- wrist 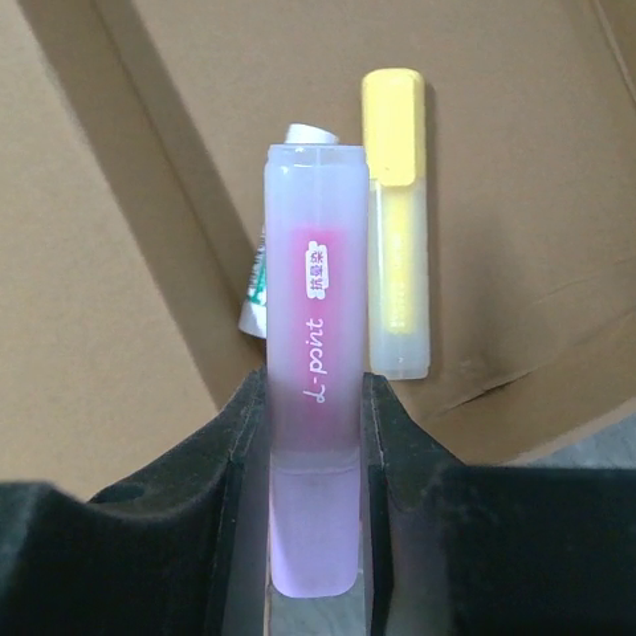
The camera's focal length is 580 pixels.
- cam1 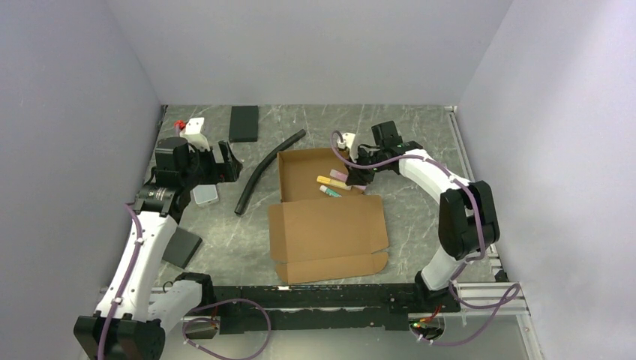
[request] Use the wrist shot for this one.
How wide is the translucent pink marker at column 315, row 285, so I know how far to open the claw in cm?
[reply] approx. 2.2 cm
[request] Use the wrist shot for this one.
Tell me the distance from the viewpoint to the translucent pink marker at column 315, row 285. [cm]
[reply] approx. 12.8 cm
